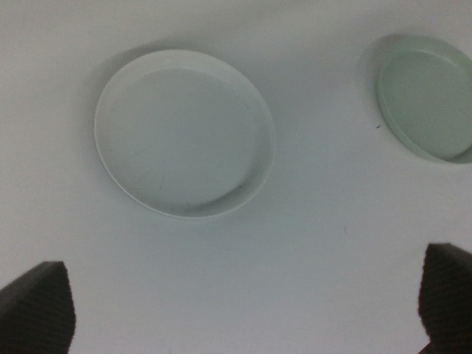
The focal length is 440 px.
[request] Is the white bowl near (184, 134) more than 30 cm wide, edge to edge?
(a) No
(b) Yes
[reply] (a) No
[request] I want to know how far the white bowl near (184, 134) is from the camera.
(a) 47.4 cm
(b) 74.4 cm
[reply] (a) 47.4 cm
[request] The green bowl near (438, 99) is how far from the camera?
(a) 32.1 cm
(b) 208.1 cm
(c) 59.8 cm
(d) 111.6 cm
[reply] (c) 59.8 cm
